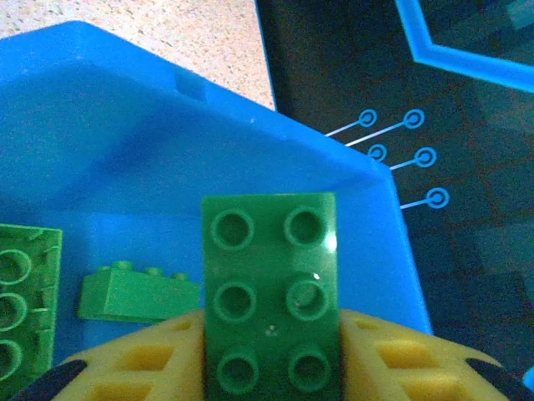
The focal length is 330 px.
the blue tray near (x=125, y=125) left-right offset from the jaws (cm; positive means left):
4
tool tip to the blue tray near (x=125, y=125) along axis (cm):
3
Image vertical correction to aim the jaws at the blue tray near (x=125, y=125):
up
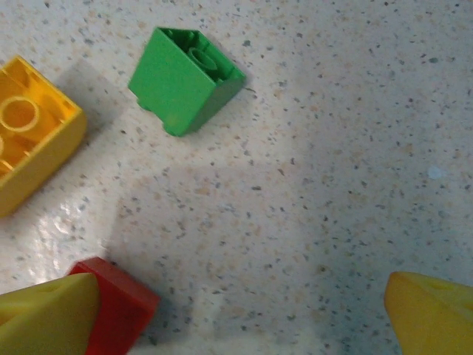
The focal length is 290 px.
the small red plastic brick near (x=122, y=307) left-right offset from the jaws (cm; count left as positive):
4
Image vertical correction to aim the jaws at the small red plastic brick near (x=122, y=307):
down
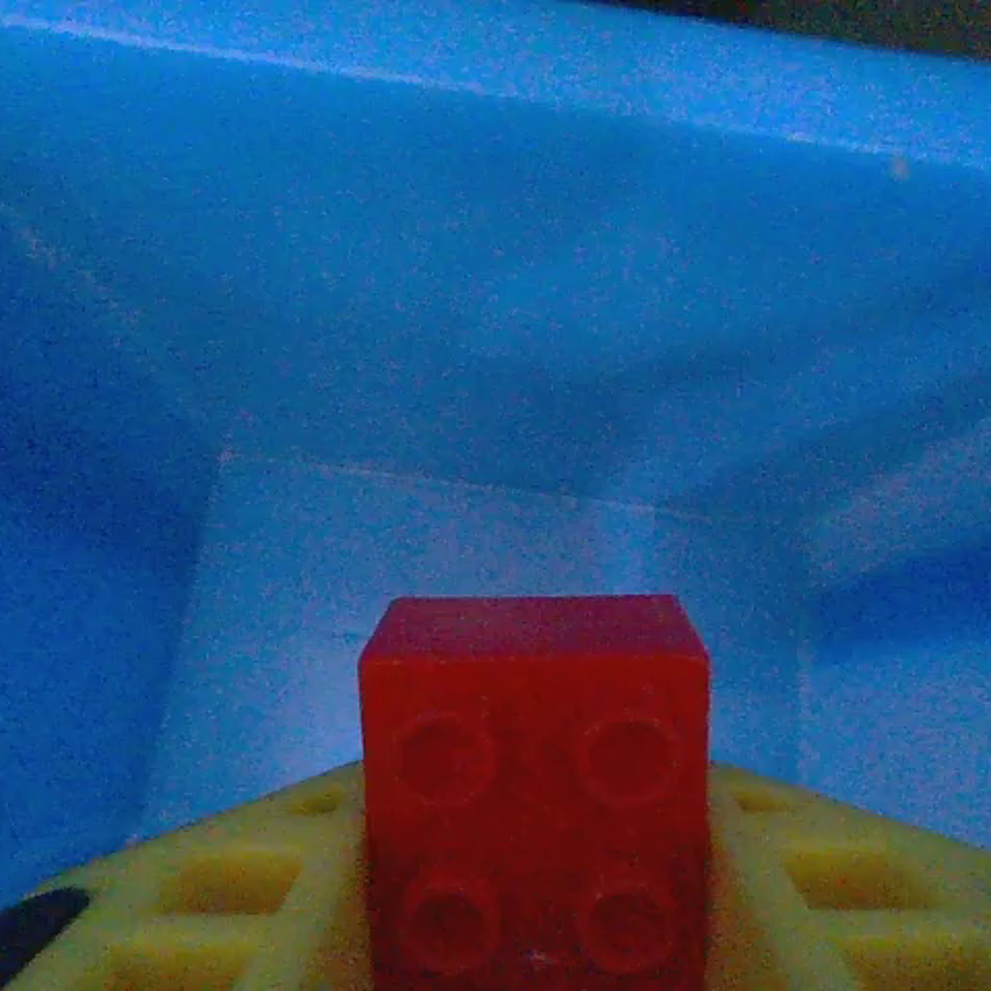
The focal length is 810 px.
Image vertical correction to aim the jaws at the red brick:
up
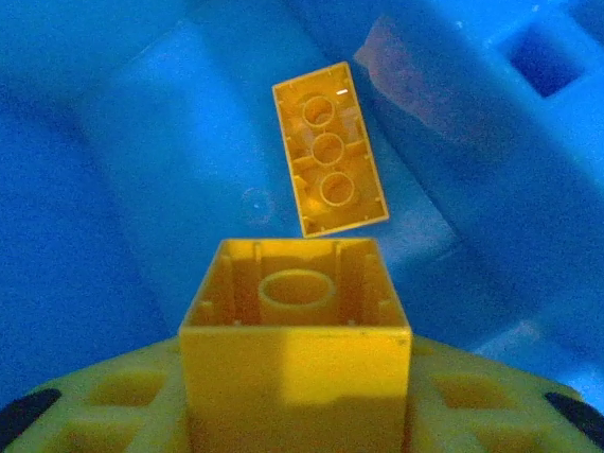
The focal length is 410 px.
Image vertical correction to aim the jaws at the yellow brick near (x=294, y=315):
up
